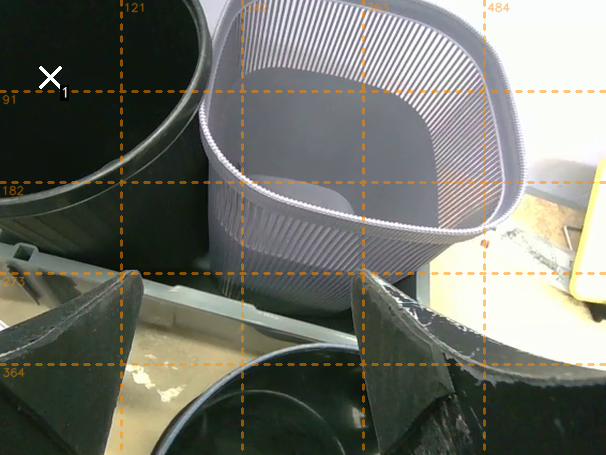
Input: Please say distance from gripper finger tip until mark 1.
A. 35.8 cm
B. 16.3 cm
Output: A. 35.8 cm
